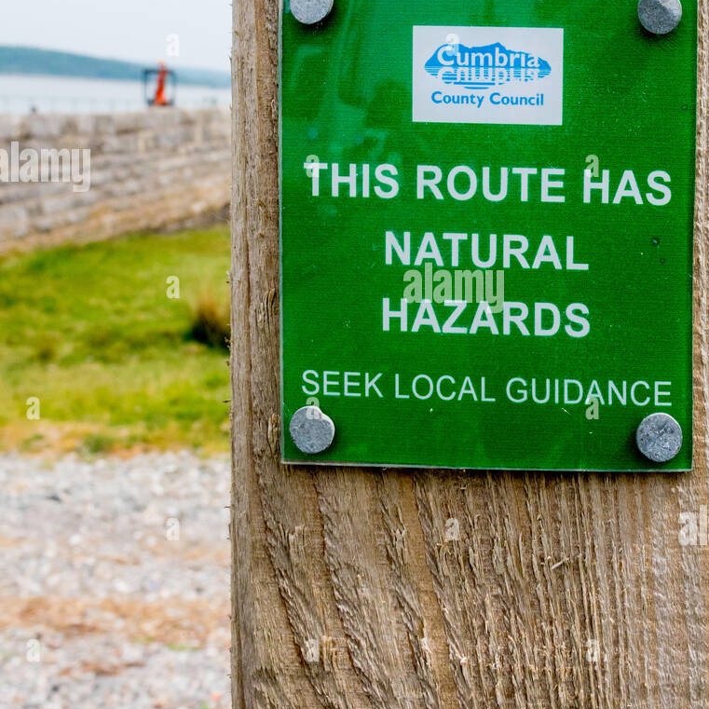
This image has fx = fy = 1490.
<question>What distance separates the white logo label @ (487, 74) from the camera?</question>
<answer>0.396 m</answer>
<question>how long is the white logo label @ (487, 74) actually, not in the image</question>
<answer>0.039 m</answer>
